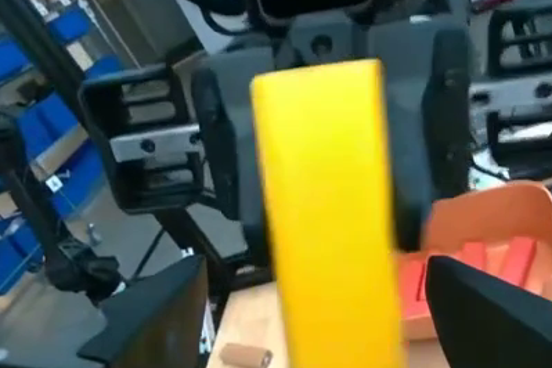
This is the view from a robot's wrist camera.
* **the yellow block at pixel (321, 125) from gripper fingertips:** 4.0 centimeters
